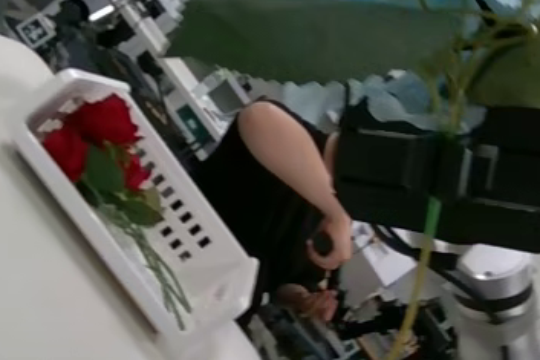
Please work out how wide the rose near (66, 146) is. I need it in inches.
1.6 inches
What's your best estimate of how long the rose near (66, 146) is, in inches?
2.3 inches
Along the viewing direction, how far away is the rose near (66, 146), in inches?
29.0 inches
